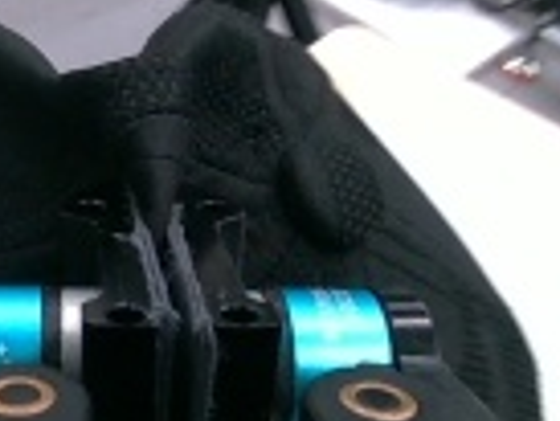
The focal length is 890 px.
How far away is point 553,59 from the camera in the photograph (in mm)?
2189

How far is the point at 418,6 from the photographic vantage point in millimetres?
2208

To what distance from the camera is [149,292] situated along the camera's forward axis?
9.0cm

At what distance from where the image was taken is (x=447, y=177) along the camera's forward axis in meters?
0.663

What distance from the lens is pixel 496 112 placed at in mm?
741

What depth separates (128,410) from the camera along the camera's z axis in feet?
0.279

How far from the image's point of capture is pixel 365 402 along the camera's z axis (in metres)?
0.078

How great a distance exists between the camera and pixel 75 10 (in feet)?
6.535
